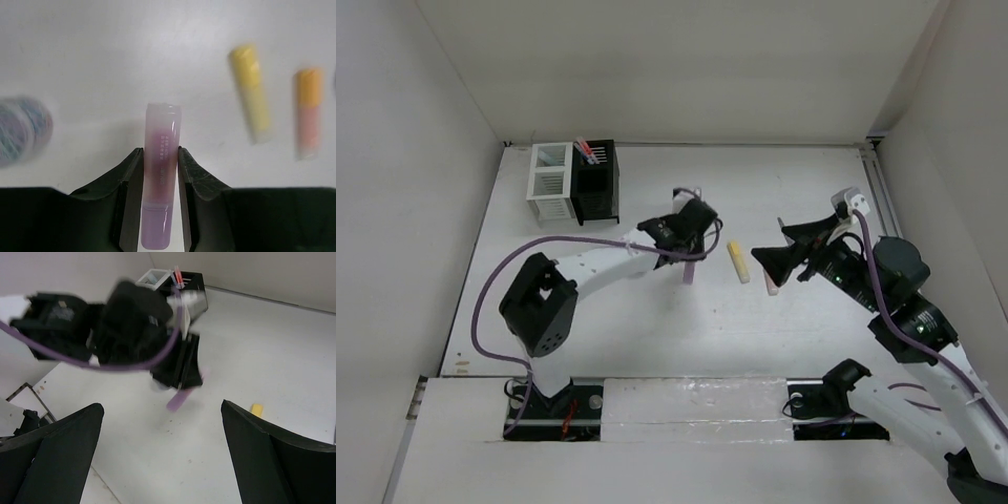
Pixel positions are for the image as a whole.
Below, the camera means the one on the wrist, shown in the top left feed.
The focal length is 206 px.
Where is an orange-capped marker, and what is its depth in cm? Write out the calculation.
Position in the image: (309, 113)
Edge pixels: (308, 68), (310, 155)
Size in pixels = sqrt((310 - 308)^2 + (155 - 68)^2) = 87 px
Actual size: about 12.3 cm
Depth = focal length * actual size / size in pixels = 206 * 12.3 / 87 = 29.1 cm
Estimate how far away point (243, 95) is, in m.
0.258
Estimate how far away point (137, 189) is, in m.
0.110
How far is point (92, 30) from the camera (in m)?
0.216
